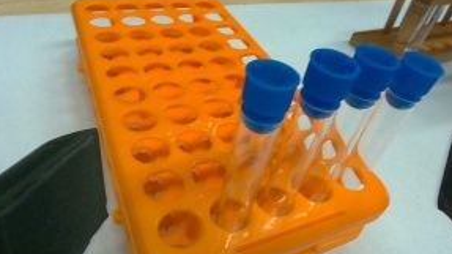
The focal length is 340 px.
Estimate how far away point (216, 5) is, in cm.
30.6
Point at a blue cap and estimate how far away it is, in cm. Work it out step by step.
Location: (273, 78)
Endpoints: (264, 133), (274, 60)
Apparent span = √((274 - 264)² + (133 - 60)²) = 74 px
True span ≈ 2.3 cm
Distance from the camera = focal length · true span / apparent span = 340 · 2.3 / 74 = 10.6 cm
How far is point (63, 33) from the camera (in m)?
0.317
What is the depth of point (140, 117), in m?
0.185
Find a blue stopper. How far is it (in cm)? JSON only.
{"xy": [419, 74], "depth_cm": 12.8}
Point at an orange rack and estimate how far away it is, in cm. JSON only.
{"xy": [169, 48], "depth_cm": 24.1}
